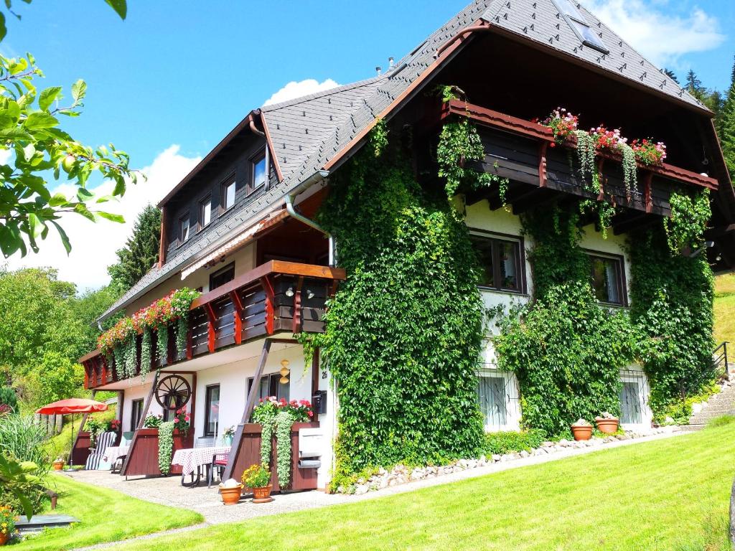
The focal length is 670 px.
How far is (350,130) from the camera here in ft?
48.9

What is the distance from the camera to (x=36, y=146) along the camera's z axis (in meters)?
2.91

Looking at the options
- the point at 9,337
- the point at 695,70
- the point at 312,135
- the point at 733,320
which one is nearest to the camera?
the point at 312,135

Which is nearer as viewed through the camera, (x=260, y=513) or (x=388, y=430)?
(x=260, y=513)

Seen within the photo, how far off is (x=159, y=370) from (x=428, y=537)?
42.3 ft

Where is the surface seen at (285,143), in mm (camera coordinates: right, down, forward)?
(-2150, -3446, 17516)

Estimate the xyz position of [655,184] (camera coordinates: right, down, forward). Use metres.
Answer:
(7.12, -2.26, 16.55)

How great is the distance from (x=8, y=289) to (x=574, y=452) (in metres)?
40.9

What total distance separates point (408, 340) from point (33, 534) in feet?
23.4

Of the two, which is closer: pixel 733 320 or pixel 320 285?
pixel 320 285

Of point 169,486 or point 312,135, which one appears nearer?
point 169,486

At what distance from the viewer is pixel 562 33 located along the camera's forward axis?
16312 millimetres

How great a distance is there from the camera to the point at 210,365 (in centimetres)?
1928

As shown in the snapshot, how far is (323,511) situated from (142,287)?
568 inches

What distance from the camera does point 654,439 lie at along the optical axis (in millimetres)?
13953

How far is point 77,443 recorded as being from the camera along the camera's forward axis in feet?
80.8

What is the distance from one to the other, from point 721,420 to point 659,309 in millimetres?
3513

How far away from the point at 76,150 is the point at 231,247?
11.4m

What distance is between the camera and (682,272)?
1830 cm

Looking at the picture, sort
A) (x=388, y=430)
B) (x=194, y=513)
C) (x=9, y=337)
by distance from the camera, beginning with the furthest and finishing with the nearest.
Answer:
1. (x=9, y=337)
2. (x=388, y=430)
3. (x=194, y=513)

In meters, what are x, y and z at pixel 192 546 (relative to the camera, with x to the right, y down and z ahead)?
(-2.19, 3.40, 8.40)

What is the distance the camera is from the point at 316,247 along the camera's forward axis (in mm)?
17125

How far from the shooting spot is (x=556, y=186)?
572 inches
